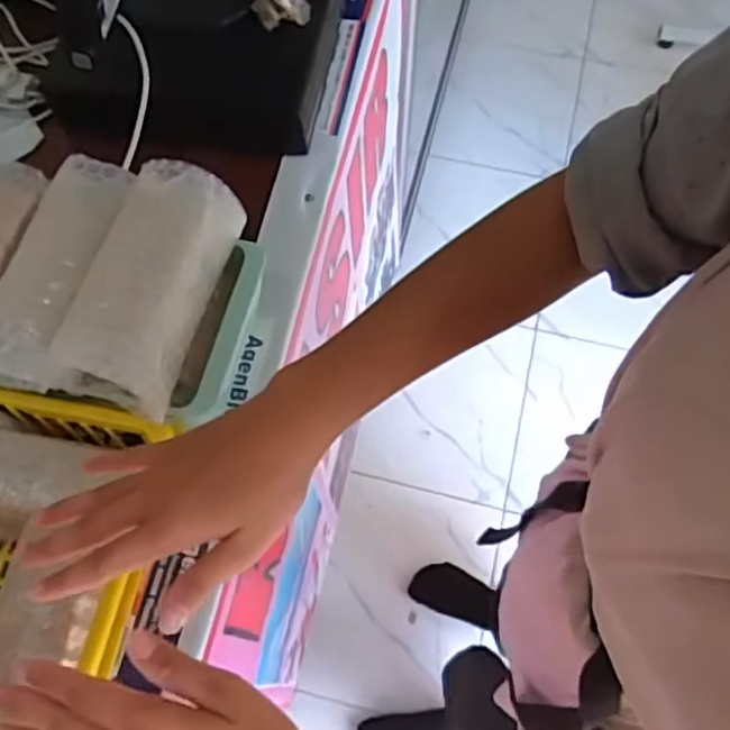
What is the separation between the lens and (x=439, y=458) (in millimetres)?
1330

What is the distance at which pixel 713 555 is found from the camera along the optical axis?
0.825 feet

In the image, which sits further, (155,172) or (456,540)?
(456,540)

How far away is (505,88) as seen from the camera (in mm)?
1624

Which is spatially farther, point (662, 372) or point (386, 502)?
point (386, 502)

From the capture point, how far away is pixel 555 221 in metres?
0.407

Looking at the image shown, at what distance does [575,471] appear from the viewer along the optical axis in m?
0.518

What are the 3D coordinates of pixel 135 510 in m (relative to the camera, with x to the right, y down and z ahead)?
(-0.119, 0.075, 0.366)

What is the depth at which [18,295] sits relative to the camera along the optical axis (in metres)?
0.445

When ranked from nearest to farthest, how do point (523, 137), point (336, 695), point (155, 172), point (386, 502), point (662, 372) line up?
point (662, 372) < point (155, 172) < point (336, 695) < point (386, 502) < point (523, 137)

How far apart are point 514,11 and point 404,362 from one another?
1.635 metres

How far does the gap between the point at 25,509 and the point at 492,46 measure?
1571 millimetres

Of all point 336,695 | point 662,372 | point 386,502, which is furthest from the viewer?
point 386,502

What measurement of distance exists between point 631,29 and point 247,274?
1.606 m

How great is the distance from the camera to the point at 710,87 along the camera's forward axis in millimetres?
293

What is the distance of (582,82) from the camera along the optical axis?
1.656 meters

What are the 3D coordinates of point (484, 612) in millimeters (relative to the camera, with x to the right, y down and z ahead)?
(205, 425, 1210)

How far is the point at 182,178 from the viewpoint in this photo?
464mm

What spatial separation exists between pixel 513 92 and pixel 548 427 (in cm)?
79.5

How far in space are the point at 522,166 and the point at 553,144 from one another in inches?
3.62

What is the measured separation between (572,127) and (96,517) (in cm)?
152.9

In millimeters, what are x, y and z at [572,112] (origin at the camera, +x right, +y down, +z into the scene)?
(481, -586, 1638)

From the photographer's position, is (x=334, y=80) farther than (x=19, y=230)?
Yes
